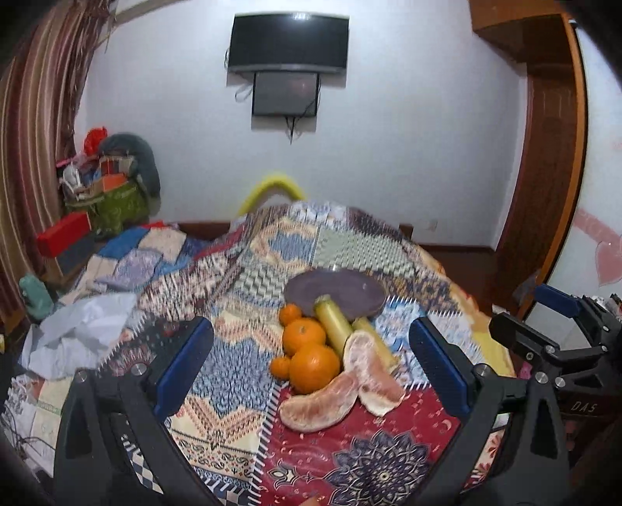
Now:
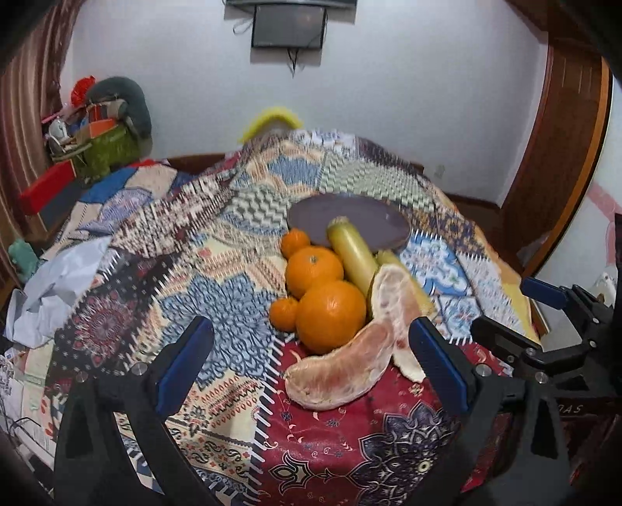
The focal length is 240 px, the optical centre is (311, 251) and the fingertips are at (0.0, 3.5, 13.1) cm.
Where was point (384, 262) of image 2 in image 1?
[357, 329]
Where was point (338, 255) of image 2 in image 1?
[322, 325]
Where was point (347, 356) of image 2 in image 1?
[324, 395]
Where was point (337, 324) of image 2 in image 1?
[317, 374]
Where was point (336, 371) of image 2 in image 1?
[316, 405]
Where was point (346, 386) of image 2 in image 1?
[323, 416]
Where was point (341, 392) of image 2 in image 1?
[320, 420]
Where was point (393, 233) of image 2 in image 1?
[369, 303]
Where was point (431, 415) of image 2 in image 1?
[389, 439]
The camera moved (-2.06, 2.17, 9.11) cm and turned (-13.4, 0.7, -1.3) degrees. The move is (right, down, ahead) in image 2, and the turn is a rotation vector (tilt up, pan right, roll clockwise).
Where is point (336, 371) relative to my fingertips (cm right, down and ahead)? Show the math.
Same point in image 1: (316, 405)
Lens distortion: too large to triangulate
Estimated depth: about 16.3 cm
Right of the camera: about 1.9 cm
Down from the camera: about 9.0 cm
Offset = (right, down, depth) - fingertips = (1.9, 9.0, 16.3) - (0.0, 3.5, 13.1) = (1.9, 5.5, 3.2) cm
If I closed now, would that point be between the fingertips? no
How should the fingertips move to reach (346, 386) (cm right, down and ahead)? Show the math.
Same point in image 1: (323, 416)
Lens distortion: too large to triangulate
Estimated depth: about 16.0 cm
Right of the camera: about 2.6 cm
Down from the camera: about 10.3 cm
Offset = (right, down, depth) - fingertips = (2.6, 10.3, 16.0) - (0.0, 3.5, 13.1) = (2.6, 6.8, 2.9) cm
If I closed now, would that point be between the fingertips? no
